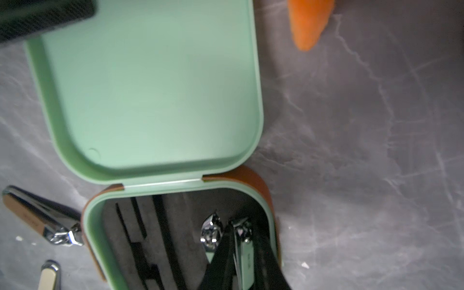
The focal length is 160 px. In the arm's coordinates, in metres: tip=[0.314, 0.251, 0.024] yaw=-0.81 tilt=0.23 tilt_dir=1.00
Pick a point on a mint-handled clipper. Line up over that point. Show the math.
Mint-handled clipper: pixel (247, 258)
Going straight down, the gripper lands at: (236, 235)
Gap right in the image ~ 0.006 m
Gap up in the image ~ -0.005 m
Image right, in the arm's axes = (cos(yaw), sin(yaw)) = (cos(-0.81), sin(-0.81)) = (0.689, -0.724)
Image up, in the arm's axes = (-sin(yaw), cos(yaw)) = (0.724, 0.689)
Move = gap right * image right + gap up * image up = 0.006 * (0.689, -0.724) + (-0.005) * (0.724, 0.689) = (0.001, -0.008) m
Goal = tip + move = (0.314, 0.251) + (0.001, -0.008) = (0.315, 0.243) m
Length of the move = sqrt(0.001**2 + (-0.008)**2) = 0.008 m
Lined up already (within 0.02 m)? 0.008 < 0.02, so yes
